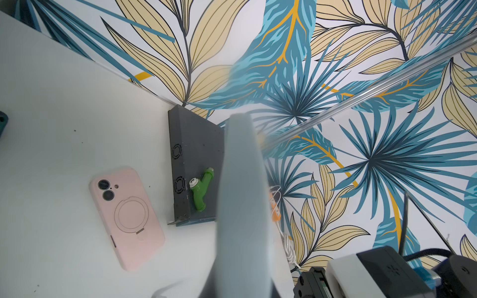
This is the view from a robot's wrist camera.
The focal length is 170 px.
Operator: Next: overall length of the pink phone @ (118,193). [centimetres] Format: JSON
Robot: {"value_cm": 15}
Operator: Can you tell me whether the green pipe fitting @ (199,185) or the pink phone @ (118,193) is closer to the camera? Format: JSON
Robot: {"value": "pink phone"}
